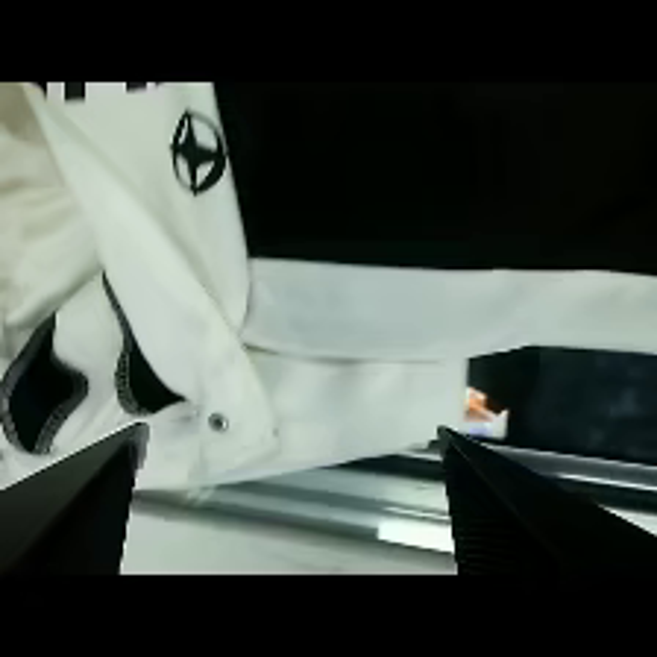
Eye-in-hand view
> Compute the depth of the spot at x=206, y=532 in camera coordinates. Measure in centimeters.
About 38.3 cm
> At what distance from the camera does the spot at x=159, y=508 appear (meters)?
About 0.387 m
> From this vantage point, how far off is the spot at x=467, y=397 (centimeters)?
About 32.7 cm
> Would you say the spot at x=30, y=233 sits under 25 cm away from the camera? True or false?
False
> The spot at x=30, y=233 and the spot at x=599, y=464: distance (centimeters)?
About 31.1 cm
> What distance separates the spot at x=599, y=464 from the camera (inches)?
About 12.7 in
